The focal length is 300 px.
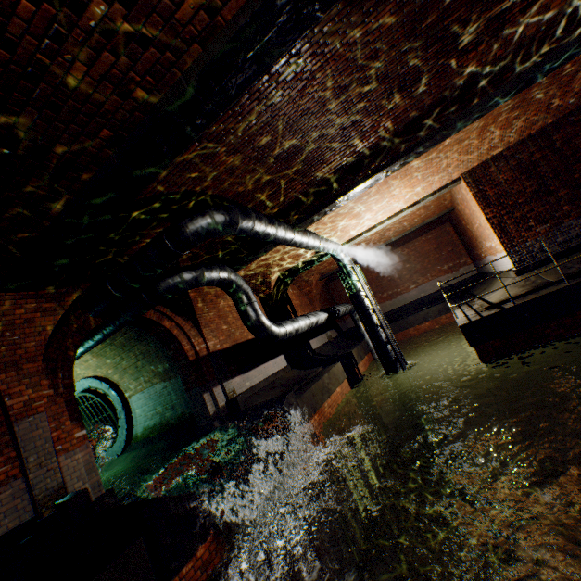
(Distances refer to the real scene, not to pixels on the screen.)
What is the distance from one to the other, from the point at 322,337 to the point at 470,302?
8.11 m

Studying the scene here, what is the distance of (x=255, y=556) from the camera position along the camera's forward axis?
5.56 meters

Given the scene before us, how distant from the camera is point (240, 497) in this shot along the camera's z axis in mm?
5867

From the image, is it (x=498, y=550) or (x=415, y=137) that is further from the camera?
(x=498, y=550)

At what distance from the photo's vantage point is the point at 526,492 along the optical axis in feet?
26.0

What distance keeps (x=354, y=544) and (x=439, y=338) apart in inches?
514

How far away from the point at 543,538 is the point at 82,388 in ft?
50.2

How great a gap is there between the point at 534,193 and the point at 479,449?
9289mm

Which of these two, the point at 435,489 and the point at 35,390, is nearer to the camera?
the point at 35,390

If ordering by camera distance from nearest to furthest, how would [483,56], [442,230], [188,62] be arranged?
[188,62] < [483,56] < [442,230]

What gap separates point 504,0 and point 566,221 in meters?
7.68

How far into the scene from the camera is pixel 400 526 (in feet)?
28.9

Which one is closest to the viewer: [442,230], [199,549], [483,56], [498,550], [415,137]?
[199,549]

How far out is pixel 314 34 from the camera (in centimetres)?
328

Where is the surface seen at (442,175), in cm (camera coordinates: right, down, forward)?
(522, -394, 1021)

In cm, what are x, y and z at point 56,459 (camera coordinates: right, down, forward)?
(-420, 303, 529)

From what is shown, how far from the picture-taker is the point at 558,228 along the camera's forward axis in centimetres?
939

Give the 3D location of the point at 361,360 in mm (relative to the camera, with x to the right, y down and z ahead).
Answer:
(3590, 3535, 14881)

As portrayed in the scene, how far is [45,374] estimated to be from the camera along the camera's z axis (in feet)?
18.9

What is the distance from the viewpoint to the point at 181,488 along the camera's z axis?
17.9 feet

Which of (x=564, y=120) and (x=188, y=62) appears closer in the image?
(x=188, y=62)

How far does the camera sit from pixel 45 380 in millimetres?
5723

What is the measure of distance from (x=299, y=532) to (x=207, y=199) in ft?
24.9
